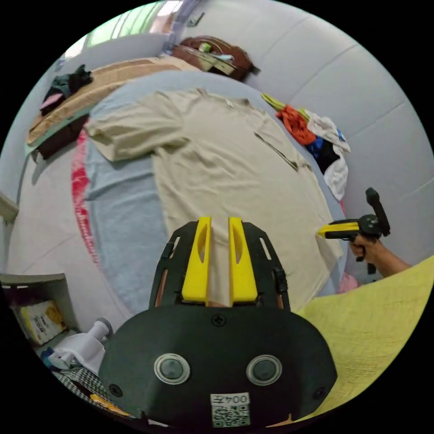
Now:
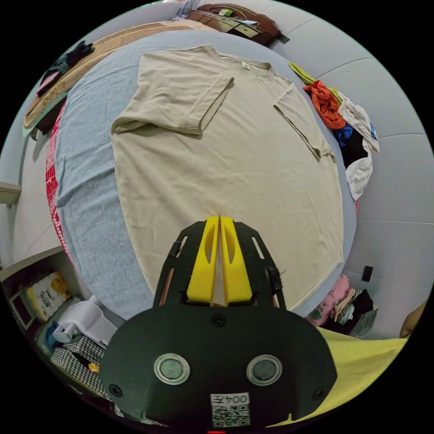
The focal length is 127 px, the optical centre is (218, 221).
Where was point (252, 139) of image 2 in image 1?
[246, 159]
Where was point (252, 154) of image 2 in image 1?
[247, 169]
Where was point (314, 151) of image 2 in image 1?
[292, 164]
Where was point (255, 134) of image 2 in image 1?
[247, 155]
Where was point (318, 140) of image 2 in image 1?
[293, 155]
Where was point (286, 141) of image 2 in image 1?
[269, 159]
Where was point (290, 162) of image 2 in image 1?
[275, 174]
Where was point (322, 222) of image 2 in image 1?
[312, 218]
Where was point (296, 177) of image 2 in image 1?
[282, 184]
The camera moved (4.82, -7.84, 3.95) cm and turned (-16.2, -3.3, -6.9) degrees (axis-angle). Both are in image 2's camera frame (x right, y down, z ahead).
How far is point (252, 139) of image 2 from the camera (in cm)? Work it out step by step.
Same point in image 1: (246, 159)
Lens distortion: too large to triangulate
Depth by eye ~ 21.7 cm
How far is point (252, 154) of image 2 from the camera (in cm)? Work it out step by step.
Same point in image 1: (247, 169)
Lens distortion: too large to triangulate
Depth by eye ~ 21.7 cm
